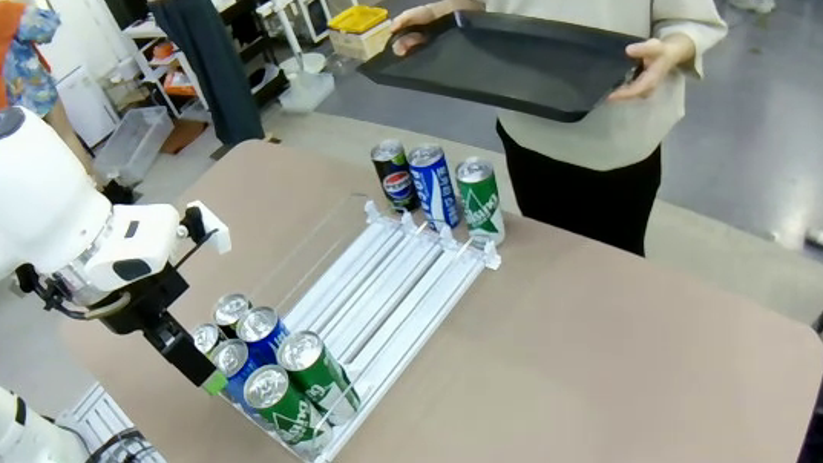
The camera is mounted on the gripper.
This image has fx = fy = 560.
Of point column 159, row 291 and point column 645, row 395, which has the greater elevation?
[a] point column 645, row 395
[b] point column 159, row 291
b
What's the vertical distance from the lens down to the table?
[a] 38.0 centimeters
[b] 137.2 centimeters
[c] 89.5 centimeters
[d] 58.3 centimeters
d
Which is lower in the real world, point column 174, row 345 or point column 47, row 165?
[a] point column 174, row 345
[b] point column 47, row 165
a
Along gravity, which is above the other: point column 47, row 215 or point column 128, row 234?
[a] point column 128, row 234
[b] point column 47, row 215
b
